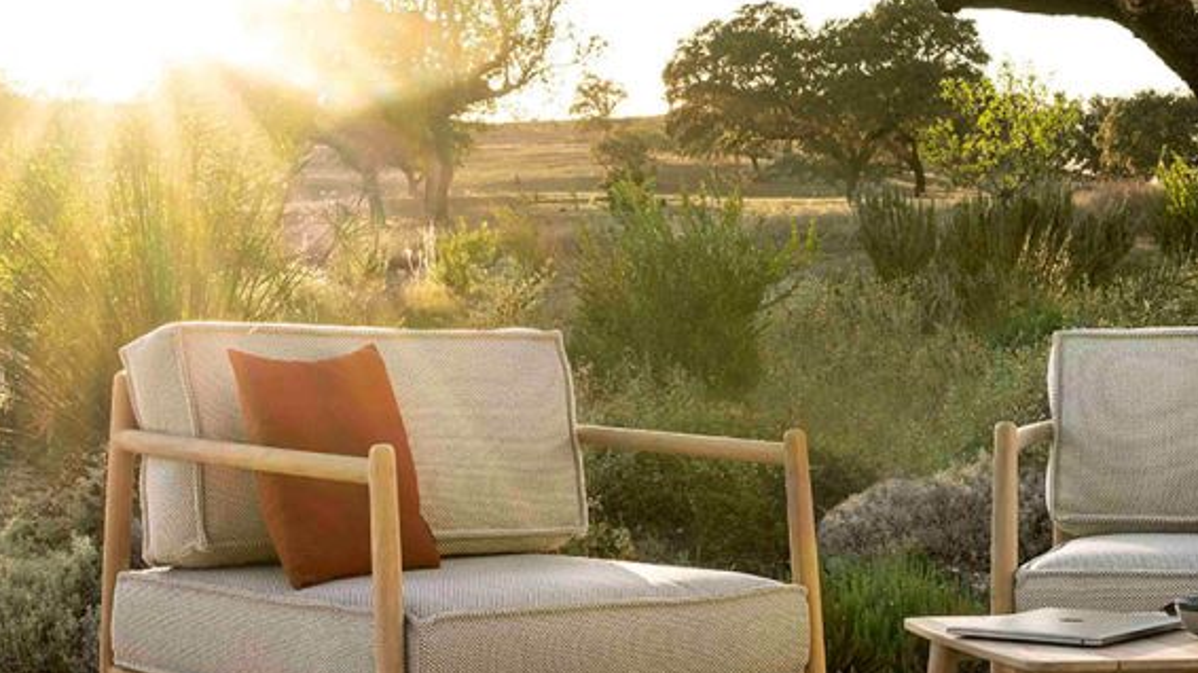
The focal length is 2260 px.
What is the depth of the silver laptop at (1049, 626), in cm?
320.7
